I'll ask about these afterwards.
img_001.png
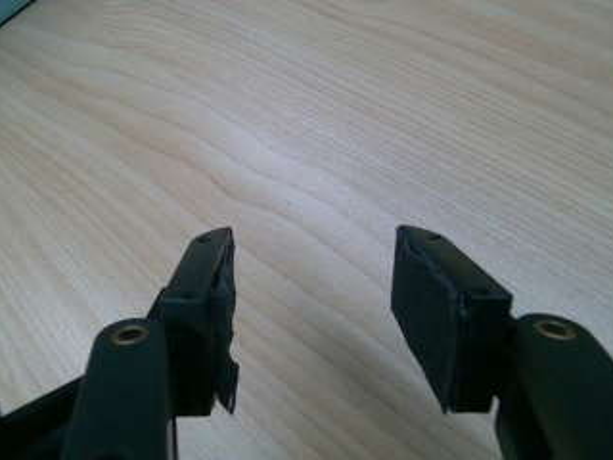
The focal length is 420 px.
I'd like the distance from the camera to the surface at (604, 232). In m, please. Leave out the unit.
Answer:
0.149
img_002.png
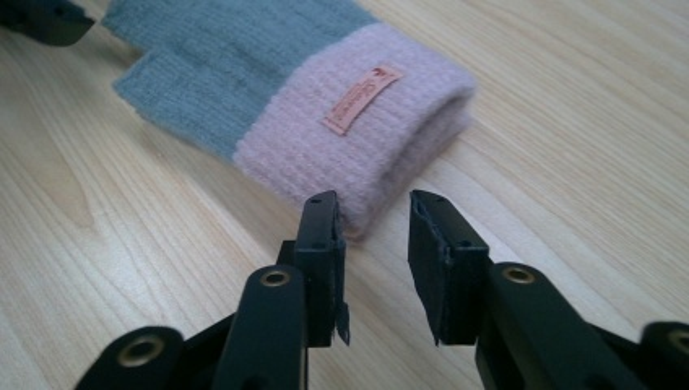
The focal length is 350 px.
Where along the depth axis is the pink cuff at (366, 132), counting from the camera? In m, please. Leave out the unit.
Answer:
0.113
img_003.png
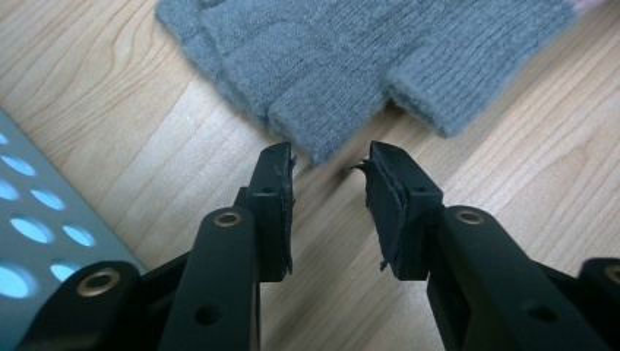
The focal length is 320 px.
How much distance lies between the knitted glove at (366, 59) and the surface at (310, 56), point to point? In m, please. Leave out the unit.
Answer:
0.019
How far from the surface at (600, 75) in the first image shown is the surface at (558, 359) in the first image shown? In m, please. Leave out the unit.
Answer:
0.163
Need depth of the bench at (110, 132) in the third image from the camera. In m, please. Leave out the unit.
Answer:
0.120
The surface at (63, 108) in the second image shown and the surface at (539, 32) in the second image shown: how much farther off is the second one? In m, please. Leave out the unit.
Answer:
0.025
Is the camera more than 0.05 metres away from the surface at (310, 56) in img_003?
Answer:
Yep
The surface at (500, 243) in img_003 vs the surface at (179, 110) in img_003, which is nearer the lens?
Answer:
surface at (500, 243) in img_003
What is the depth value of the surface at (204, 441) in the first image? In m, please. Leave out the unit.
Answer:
0.130
